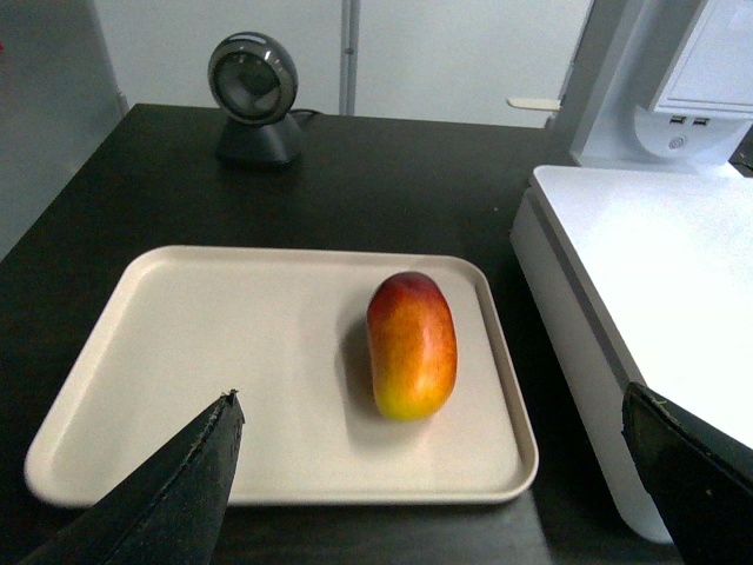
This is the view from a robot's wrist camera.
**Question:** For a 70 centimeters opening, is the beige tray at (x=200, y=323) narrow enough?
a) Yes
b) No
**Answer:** a

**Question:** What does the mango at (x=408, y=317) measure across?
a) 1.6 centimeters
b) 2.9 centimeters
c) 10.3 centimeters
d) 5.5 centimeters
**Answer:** d

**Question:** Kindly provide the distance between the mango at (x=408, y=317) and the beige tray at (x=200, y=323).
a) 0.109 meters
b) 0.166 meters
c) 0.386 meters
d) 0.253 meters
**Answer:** b

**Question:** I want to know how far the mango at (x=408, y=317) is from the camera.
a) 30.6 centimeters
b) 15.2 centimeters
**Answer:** a

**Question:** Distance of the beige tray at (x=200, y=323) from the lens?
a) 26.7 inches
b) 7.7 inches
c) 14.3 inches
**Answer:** c

